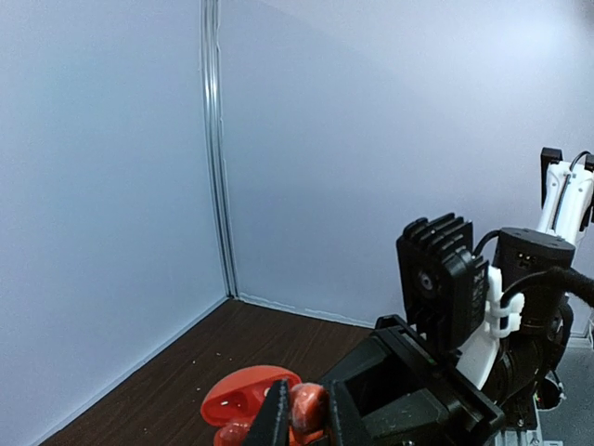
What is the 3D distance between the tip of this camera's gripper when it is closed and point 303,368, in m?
0.552

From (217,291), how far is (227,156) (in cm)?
38.8

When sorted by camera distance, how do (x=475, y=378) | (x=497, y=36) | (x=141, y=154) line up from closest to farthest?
(x=475, y=378)
(x=497, y=36)
(x=141, y=154)

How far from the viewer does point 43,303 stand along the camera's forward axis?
41.3cm

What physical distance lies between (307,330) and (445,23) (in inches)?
29.71

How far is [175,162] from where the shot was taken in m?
0.707

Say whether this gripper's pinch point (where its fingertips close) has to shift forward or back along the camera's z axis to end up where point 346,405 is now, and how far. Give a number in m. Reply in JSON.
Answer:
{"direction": "back", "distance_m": 0.018}

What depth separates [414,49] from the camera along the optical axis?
1.793ft

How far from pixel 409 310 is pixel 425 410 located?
4.7cm

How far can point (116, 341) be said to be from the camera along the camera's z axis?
562 millimetres

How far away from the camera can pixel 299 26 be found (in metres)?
0.629

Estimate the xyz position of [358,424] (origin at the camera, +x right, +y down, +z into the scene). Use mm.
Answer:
(13, 47, 66)

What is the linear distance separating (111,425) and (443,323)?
0.605 meters

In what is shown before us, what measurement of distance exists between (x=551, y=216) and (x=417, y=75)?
1.409ft

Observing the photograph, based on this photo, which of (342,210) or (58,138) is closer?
(58,138)

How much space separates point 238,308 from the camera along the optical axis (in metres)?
0.834

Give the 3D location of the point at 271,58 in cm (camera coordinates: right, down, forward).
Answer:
(-8.2, -42.6, 68.2)

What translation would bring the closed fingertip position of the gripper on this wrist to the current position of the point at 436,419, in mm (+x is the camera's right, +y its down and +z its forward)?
(56, 28, 18)

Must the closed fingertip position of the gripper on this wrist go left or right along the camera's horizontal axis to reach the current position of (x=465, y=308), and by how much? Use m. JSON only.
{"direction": "right", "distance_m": 0.059}

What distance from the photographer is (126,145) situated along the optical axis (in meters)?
0.568

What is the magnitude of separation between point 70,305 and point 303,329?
1.709ft

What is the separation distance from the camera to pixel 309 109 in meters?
0.684

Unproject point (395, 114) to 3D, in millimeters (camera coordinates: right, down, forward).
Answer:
(191, -247, 608)

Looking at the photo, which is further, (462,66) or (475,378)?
(462,66)

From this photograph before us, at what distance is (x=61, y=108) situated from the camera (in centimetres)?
41.6

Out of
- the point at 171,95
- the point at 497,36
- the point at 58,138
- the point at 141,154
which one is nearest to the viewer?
the point at 58,138

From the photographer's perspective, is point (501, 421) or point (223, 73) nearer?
point (501, 421)
